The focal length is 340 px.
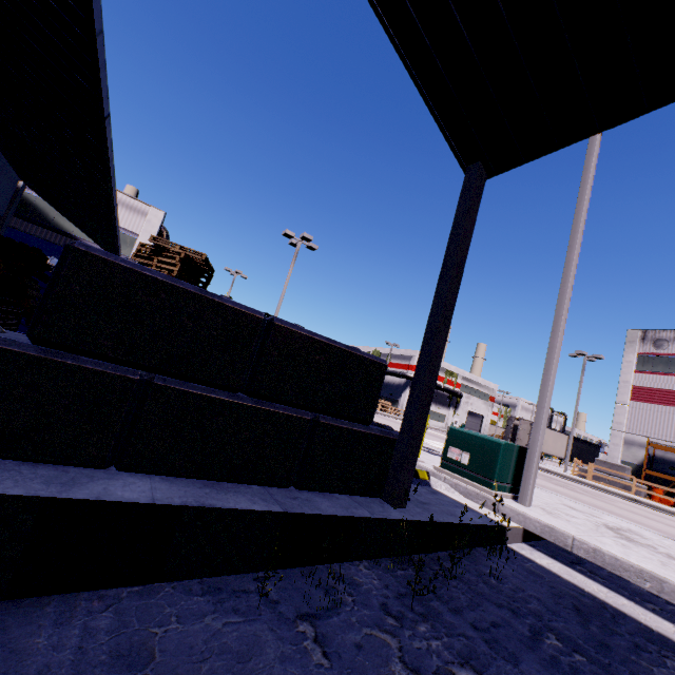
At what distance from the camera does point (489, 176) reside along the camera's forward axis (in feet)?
18.9

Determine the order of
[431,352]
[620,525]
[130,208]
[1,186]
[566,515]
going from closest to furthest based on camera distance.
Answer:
[431,352] < [566,515] < [620,525] < [1,186] < [130,208]

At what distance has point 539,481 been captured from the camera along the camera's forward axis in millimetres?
15711

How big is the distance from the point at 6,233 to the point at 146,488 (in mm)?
26577

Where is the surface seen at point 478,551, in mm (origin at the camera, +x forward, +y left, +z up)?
(5070, -2115, -3209)

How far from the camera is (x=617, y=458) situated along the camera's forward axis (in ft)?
101

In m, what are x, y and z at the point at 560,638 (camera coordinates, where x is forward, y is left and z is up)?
(3.41, -2.26, -3.04)

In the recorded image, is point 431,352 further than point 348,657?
Yes

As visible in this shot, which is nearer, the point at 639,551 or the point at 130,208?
the point at 639,551

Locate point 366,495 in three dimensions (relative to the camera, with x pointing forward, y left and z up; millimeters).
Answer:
(4820, -414, -2252)

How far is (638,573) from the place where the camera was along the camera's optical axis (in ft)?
14.9

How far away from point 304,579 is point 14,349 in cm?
338

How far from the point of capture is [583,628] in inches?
145

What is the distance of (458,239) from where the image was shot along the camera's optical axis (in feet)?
17.7

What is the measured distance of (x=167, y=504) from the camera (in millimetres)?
2898

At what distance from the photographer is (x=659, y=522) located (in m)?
13.3

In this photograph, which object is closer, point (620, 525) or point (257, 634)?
point (257, 634)

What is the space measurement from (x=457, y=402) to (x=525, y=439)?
2584 centimetres

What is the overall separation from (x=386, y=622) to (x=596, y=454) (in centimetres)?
5024

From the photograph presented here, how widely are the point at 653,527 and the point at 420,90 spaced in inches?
585

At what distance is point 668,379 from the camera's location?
29.9 metres

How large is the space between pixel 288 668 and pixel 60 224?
28.2m

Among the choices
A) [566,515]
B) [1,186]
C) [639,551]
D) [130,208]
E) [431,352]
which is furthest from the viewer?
[130,208]
